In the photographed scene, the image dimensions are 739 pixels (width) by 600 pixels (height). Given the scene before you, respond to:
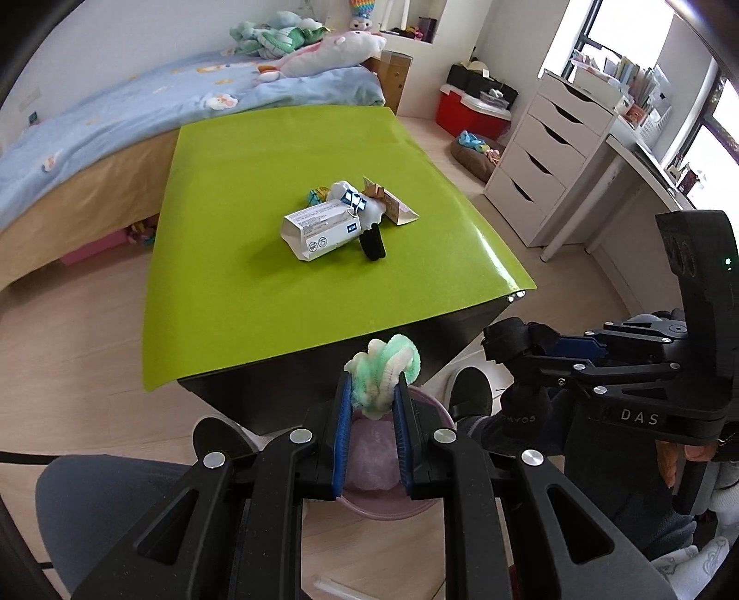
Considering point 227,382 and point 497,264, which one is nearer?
point 227,382

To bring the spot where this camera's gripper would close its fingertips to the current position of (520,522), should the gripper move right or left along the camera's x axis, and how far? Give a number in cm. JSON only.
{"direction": "right", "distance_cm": 3.6}

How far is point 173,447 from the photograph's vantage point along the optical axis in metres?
0.457

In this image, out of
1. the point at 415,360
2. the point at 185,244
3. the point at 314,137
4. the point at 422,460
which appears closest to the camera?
the point at 422,460

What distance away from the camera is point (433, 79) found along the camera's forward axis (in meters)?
1.350

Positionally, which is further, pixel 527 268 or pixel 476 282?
pixel 527 268

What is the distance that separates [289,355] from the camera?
23.3 cm

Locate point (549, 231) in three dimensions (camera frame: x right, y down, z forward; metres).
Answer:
(0.721, -0.332, 0.965)

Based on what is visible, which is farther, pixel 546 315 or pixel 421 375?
pixel 546 315

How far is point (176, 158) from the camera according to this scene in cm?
36.8

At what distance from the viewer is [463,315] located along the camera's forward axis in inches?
12.32

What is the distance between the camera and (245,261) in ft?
0.885

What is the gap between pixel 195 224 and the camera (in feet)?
0.936

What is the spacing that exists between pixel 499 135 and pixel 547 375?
75.85 inches

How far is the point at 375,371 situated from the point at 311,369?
0.180 metres

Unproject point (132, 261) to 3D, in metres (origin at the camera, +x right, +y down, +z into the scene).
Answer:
(-0.770, -0.163, 0.656)

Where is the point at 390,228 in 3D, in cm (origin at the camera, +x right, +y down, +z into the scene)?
(2.2, -10.3, 33.6)

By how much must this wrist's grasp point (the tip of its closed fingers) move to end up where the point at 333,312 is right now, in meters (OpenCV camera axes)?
(-0.036, -0.035, 0.130)

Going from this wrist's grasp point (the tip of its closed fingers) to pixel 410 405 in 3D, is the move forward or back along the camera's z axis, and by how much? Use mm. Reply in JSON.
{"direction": "back", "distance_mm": 38}

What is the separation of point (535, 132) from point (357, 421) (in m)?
1.149

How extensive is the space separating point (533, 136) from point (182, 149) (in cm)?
113.2

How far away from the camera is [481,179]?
4.071 ft

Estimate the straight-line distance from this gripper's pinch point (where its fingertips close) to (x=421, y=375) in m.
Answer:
0.429

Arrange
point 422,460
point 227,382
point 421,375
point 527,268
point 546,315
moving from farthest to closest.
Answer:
1. point 527,268
2. point 546,315
3. point 421,375
4. point 227,382
5. point 422,460

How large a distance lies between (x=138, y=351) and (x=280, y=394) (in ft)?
1.738

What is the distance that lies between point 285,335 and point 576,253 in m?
1.449

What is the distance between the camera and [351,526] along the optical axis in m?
0.456
